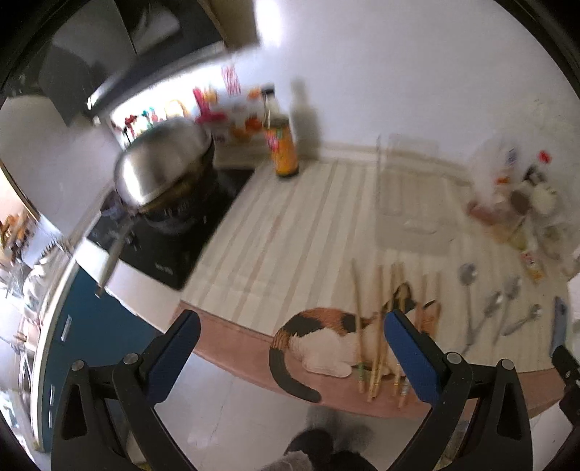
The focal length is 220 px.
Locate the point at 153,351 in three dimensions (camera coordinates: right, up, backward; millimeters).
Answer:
(-56, -43, -71)

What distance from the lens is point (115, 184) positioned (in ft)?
1.307

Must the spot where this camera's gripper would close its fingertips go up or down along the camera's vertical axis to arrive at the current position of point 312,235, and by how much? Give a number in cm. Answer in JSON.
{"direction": "up", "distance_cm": 5.7}

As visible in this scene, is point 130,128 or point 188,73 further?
point 130,128

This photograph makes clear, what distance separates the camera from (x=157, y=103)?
0.561 metres

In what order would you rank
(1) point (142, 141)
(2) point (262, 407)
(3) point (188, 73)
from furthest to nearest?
(2) point (262, 407)
(3) point (188, 73)
(1) point (142, 141)

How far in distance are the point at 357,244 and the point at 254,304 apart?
0.226 m

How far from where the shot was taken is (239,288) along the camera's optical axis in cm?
41.1

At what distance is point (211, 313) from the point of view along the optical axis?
38.9 cm

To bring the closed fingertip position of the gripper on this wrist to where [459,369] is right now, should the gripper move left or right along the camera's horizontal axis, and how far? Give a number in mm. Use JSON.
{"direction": "right", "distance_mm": 64}

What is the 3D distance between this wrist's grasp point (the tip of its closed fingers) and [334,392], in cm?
24.9

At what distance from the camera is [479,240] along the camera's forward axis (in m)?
0.359

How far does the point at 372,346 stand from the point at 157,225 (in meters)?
0.558

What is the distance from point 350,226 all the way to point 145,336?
4.380 feet

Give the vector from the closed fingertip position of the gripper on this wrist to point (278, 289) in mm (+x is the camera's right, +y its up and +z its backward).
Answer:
(-22, -43, -267)

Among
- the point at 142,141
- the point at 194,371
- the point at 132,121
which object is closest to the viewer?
the point at 142,141

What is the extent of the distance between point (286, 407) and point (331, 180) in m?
1.023

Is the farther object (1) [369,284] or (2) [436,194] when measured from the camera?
(2) [436,194]

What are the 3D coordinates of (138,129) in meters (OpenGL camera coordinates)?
(-0.651, 0.503, -0.688)

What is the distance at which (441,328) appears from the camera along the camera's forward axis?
11.62 inches

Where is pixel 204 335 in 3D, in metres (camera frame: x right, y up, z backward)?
(-0.159, -0.165, -0.365)

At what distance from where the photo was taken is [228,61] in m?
0.402

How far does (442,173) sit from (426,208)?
149 mm

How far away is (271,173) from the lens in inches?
23.24

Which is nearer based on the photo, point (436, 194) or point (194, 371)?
point (436, 194)

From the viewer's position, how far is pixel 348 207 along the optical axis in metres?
0.477

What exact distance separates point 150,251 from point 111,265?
176 millimetres
